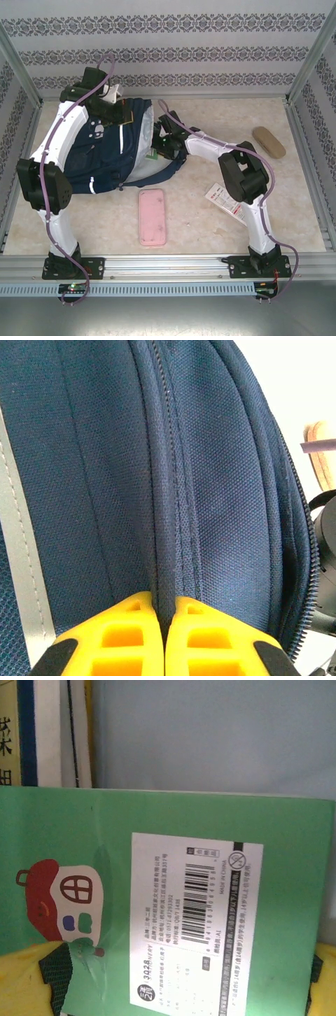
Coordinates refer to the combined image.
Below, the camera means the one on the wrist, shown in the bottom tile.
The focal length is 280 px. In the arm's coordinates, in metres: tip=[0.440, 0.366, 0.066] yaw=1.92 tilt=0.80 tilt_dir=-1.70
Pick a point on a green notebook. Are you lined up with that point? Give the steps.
Green notebook: pixel (95, 862)
Spot straight below the gripper: (181, 954)
Gap right in the picture: about -0.024 m
Gap up in the picture: about 0.031 m
Picture right, in the arm's axes = (cos(yaw), sin(yaw)) = (cos(1.92), sin(1.92)) = (-0.342, 0.940)
Picture up, in the arm's axes = (-sin(yaw), cos(yaw)) = (-0.940, -0.342)
Move = gap right * picture right + gap up * picture up = -0.024 * (-0.342, 0.940) + 0.031 * (-0.940, -0.342) = (-0.021, -0.033) m
New position = tip + move = (0.440, 0.366) + (-0.021, -0.033) = (0.419, 0.333) m
Length of the move = sqrt((-0.021)^2 + (-0.033)^2) = 0.039 m
Lined up (within 0.02 m)? 0.039 >= 0.02, so no
